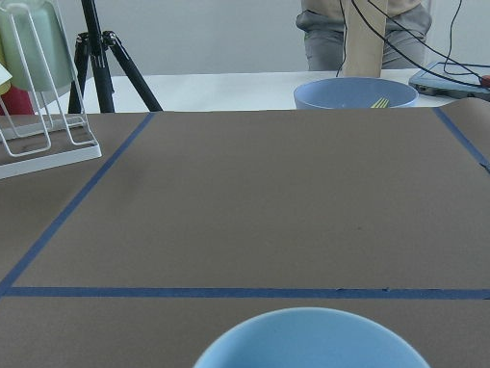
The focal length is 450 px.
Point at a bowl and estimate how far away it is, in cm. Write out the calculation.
Location: (338, 92)
Edges: (294, 92), (417, 92)
Apparent span = 417 - 294 = 123 px
Real span ≈ 19.7 cm
Distance from the camera = focal length × real span / apparent span = 450 × 19.7 / 123 = 72.1 cm
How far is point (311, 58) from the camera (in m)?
1.506
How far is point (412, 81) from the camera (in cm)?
104.0
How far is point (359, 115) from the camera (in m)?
0.606
